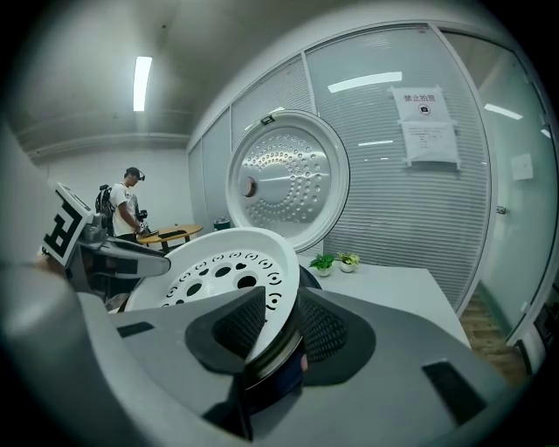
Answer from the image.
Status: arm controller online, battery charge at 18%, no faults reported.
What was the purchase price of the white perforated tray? The price of the tray cannot be determined from the photo.
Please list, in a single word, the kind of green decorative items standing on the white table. Plants
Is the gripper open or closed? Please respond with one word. Open
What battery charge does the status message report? The reported battery charge is 18%.
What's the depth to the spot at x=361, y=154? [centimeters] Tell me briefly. It's 66.1 cm away.
